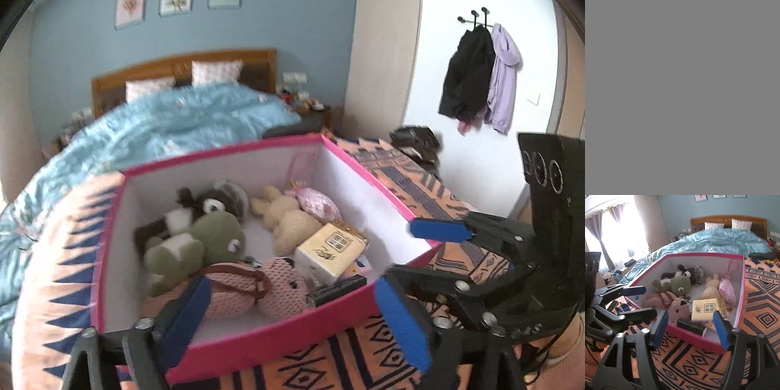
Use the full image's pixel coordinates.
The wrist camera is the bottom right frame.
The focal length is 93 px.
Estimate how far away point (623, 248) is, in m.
1.74
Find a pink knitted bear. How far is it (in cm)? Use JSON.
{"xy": [670, 303], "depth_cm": 22.4}
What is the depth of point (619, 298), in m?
0.40
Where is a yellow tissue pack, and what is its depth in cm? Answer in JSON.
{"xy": [706, 308], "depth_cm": 18.8}
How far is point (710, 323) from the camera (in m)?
0.19
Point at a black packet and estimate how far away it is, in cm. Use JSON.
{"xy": [690, 325], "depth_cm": 17.4}
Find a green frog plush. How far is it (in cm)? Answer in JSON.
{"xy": [678, 284], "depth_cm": 27.0}
